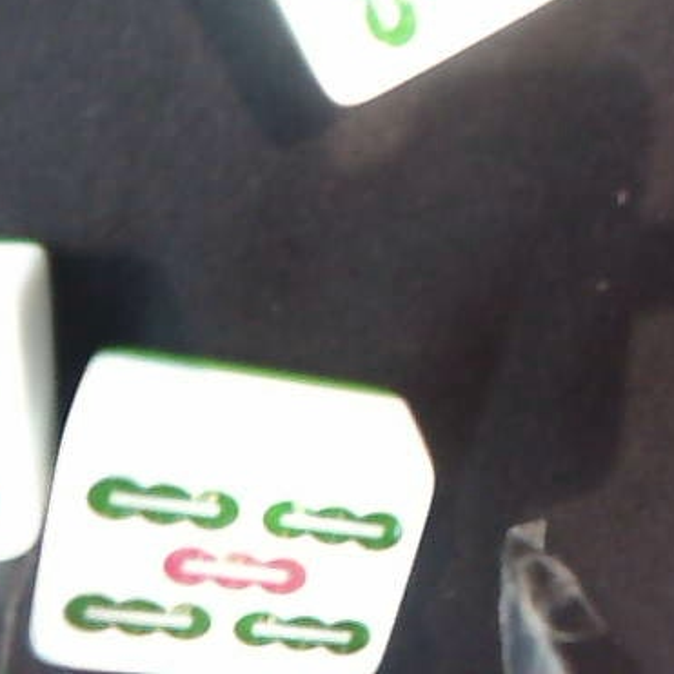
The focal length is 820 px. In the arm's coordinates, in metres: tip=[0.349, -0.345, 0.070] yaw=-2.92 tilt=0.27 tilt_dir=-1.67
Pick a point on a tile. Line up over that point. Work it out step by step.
Tile: pixel (227, 527)
Where the gripper would land: (255, 528)
Gap right in the image: about -0.003 m
Gap up in the image: about 0.001 m
Image right, in the arm's axes = (cos(yaw), sin(yaw)) = (cos(-2.92), sin(-2.92)) = (-0.976, -0.220)
Image up, in the arm's axes = (-sin(yaw), cos(yaw)) = (0.220, -0.976)
Move = gap right * image right + gap up * image up = -0.003 * (-0.976, -0.220) + 0.001 * (0.220, -0.976) = (0.003, 0.000) m
Target = tip + move = (0.349, -0.345) + (0.003, 0.000) = (0.352, -0.345) m
Length of the move = sqrt(0.003^2 + 0.000^2) = 0.003 m
Lined up to begin with (within 0.02 m)? 0.003 < 0.02, so yes
